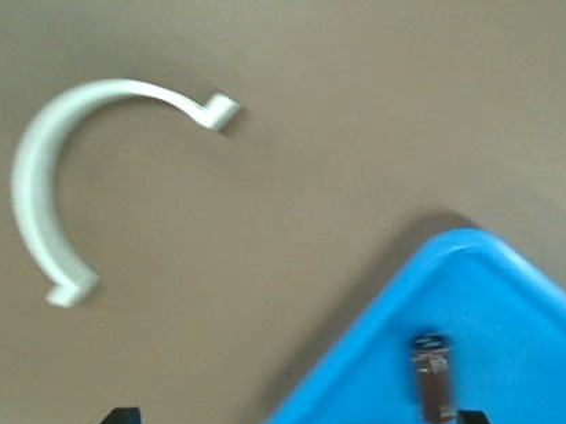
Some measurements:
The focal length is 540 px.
### Pixel (215, 75) closer than 0.2 m to the lens? Answer in JSON.
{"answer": false}

### What is the Euclidean distance between pixel (245, 73) and pixel (176, 420)? [meters] Answer in JSON.
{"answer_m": 0.28}

### Which one's further back, pixel (176, 420) or pixel (497, 321)? Answer in JSON.
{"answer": "pixel (176, 420)"}

### Report the depth value at pixel (245, 73). [meters] Answer in JSON.
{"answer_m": 0.38}

### Tell me the distance from the viewpoint to pixel (512, 160). [meters] Answer in JSON.
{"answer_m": 0.36}

### Depth reading at pixel (438, 141)? [meters] Answer in JSON.
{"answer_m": 0.36}

